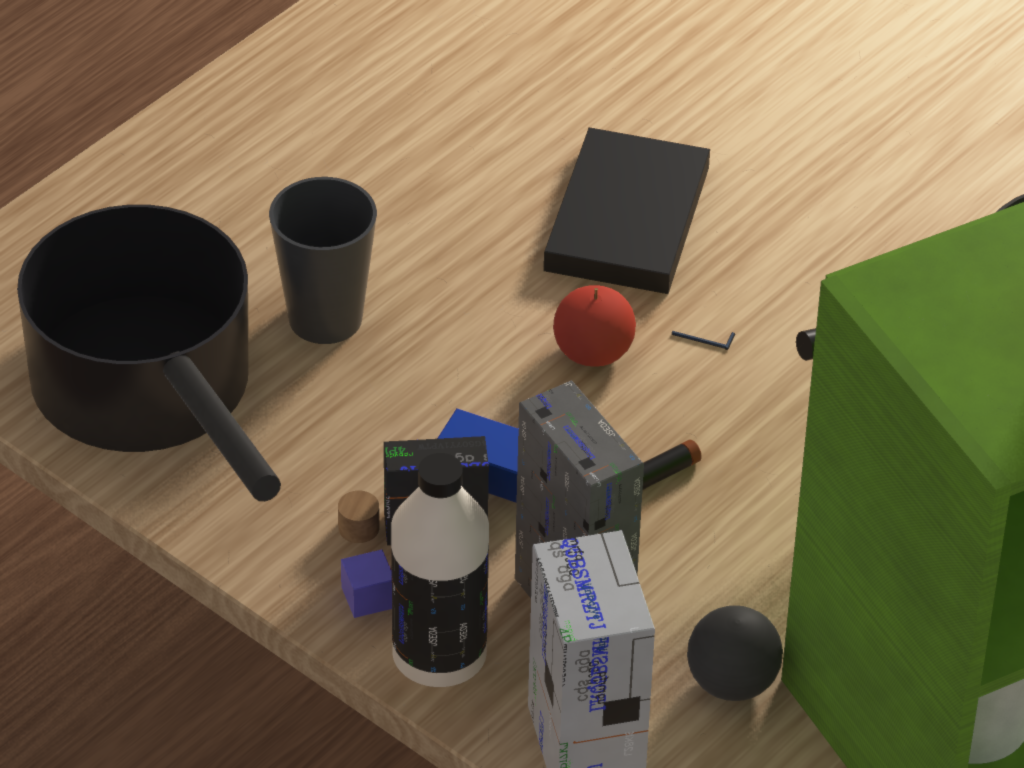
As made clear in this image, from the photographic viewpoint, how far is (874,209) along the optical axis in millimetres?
3135

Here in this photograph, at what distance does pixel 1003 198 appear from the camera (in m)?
3.147

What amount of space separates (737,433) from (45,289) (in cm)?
53.1

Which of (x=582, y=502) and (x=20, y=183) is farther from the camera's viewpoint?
(x=20, y=183)

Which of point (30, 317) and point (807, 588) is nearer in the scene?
point (807, 588)

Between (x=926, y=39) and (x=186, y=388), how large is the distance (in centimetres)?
77.8

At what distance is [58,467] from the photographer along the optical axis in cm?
292.4

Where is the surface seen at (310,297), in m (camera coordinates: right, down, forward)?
(-0.151, -0.065, 2.977)

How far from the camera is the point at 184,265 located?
3.016 m

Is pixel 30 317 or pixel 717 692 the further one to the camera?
pixel 30 317

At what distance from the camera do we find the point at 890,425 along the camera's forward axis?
98.11 inches

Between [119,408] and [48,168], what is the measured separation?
1.432 meters

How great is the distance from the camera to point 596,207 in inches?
122.00

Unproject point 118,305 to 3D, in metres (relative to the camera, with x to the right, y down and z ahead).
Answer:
(-0.302, -0.060, 3.039)

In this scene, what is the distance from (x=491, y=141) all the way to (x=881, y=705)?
724mm

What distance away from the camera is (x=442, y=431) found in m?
2.911

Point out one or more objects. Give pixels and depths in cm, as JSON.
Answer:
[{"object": "cylinder", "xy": [358, 516], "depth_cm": 286.2}, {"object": "cube", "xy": [367, 583], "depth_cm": 280.7}]

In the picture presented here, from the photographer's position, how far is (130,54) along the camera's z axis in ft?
14.532
